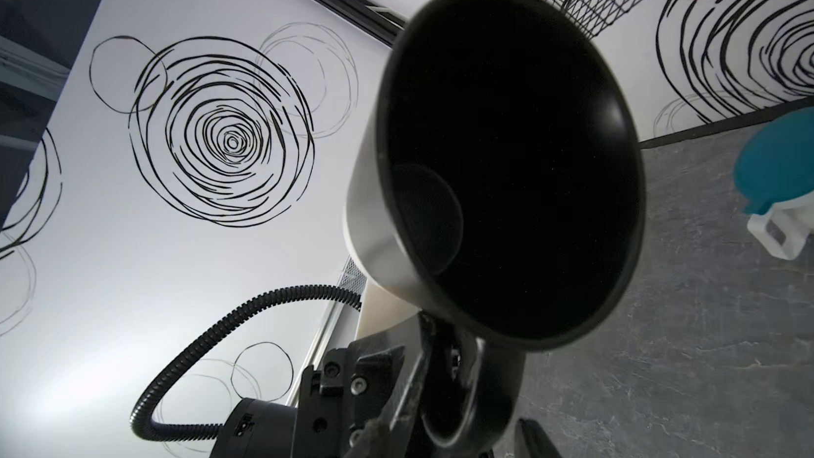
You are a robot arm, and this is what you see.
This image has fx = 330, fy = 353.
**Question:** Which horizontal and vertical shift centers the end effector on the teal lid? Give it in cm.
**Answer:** right by 30.4 cm; up by 2.8 cm

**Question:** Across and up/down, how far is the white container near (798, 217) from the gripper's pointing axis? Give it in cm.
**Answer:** right by 31.5 cm; down by 2.3 cm

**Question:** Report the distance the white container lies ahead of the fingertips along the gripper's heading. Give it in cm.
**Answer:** 21.1 cm

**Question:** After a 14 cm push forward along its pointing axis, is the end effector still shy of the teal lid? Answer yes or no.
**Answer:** yes

